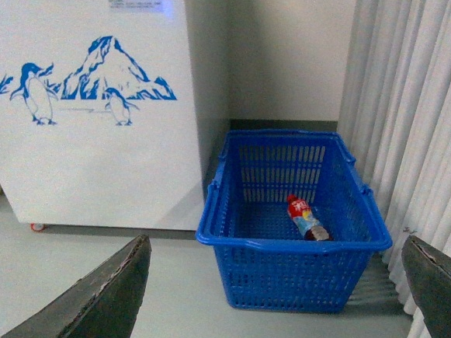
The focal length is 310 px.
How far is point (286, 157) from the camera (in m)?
0.894
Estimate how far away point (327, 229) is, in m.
0.852
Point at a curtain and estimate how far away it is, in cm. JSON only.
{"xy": [435, 127], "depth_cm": 53.4}
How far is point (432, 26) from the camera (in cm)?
51.2
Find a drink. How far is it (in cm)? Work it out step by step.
Location: (308, 219)
Edges: (296, 225), (313, 214)
Size in pixels = sqrt((313 - 296)^2 + (225 - 214)^2) = 20 px
True size ≈ 5.3 cm
Distance = focal length * true size / size in pixels = 310 * 5.3 / 20 = 82.2 cm
